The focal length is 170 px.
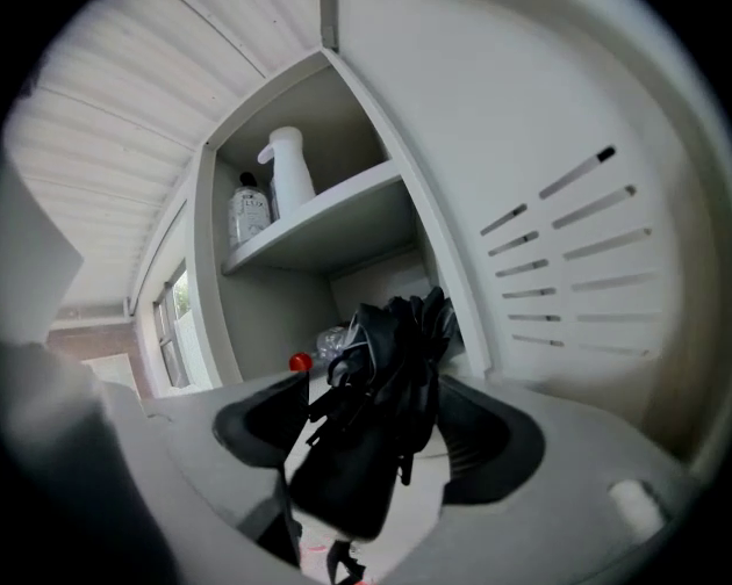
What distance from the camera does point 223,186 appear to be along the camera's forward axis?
21.6 cm

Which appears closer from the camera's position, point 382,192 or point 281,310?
point 382,192

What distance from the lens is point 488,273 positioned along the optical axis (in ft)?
0.253

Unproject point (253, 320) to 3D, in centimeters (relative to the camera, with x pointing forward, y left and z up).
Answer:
(23.9, 17.1, -4.4)

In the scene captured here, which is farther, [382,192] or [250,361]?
[250,361]

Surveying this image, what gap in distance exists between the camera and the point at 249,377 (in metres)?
0.194

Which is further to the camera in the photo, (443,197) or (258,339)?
(258,339)

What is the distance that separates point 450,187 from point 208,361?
274 mm

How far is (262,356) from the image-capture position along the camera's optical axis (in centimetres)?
22.9

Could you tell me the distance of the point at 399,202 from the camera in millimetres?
199

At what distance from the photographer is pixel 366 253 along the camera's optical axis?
412 millimetres

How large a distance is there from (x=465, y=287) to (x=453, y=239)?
0.084ft

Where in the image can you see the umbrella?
(382, 403)

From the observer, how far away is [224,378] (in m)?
0.153

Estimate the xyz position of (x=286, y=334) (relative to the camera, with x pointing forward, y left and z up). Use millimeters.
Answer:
(295, 143, -76)

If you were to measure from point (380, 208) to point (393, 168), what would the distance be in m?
0.061

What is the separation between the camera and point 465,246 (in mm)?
83

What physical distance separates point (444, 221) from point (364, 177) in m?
0.108
